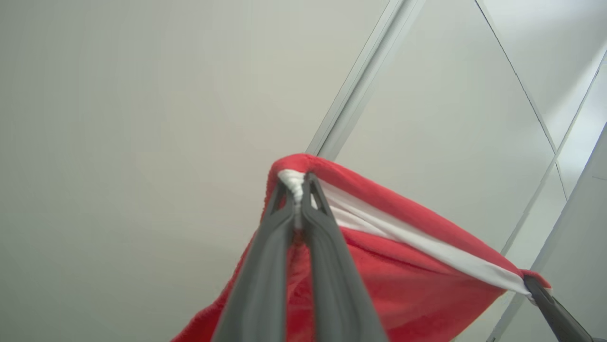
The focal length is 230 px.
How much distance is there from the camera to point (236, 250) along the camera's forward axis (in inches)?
17.18

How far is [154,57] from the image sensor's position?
0.311 m

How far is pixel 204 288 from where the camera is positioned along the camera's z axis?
430 millimetres

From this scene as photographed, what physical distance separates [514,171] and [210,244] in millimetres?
1009

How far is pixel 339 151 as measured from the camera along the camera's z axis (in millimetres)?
479

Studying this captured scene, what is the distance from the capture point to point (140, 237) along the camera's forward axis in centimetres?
36.3

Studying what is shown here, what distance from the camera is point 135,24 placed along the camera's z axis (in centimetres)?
29.4

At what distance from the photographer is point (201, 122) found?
1.169 feet

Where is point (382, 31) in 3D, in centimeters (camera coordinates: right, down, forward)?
(15.7, -26.2, 45.2)

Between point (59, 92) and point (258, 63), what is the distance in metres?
0.267

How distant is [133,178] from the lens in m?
0.339

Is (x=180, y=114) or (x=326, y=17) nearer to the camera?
(x=180, y=114)

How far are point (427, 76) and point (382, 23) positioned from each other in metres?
0.171

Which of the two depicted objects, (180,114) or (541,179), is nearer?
(180,114)

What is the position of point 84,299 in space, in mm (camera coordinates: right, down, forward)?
(-354, 218, 352)

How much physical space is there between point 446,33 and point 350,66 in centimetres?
27.9

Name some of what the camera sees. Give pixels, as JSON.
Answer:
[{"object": "red garment", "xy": [407, 270]}]

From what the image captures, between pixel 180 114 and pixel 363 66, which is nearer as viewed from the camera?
pixel 180 114
